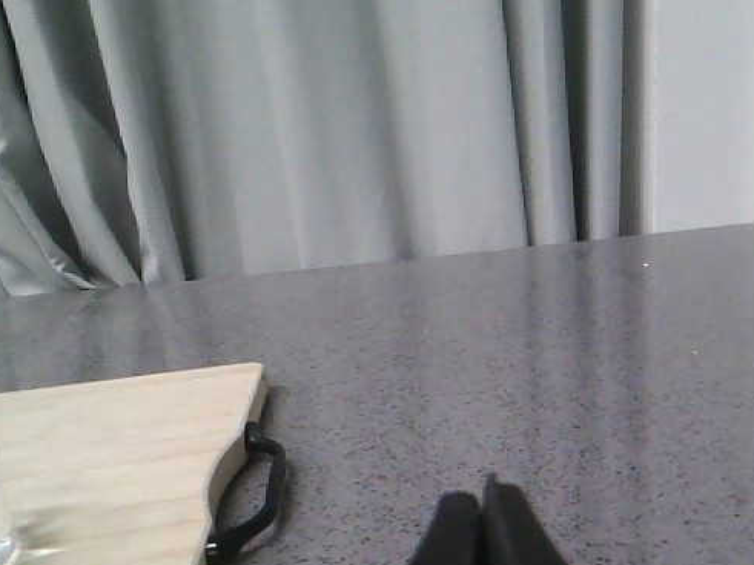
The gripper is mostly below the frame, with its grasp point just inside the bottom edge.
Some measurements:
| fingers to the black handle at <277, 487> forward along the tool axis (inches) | 7.5 |
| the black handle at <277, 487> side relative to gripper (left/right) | left |
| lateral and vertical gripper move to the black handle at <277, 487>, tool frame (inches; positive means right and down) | (-3.6, 4.2) |
